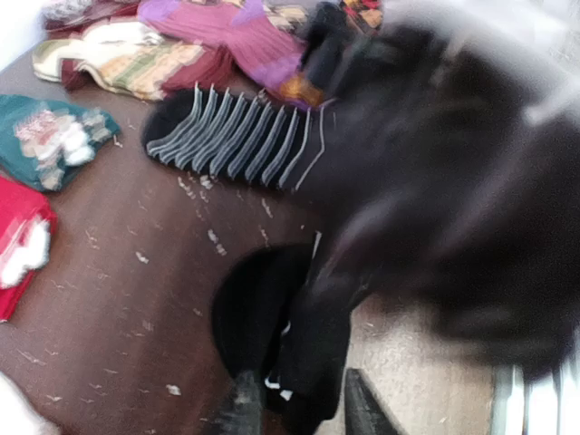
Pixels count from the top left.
**Tell me the distance from the viewpoint to point x=261, y=87. Roughly is fine.**
0.25 m

**Point x=57, y=198 — depth? Roughly is fine.**
0.17 m

**Can you tell how far point x=197, y=339 is from the camera? Roughly is fine.**
0.13 m

**Which one is more distant from the lens: point x=113, y=357 or point x=291, y=70?**
point x=291, y=70

**Estimate the camera's range to point x=99, y=395. Roughly is fine.**
0.11 m

**What's the 3D distance point x=57, y=198 to point x=291, y=70? Roughly is fine.**
0.22 m

**Point x=102, y=422 — depth? Roughly is fine.**
0.10 m

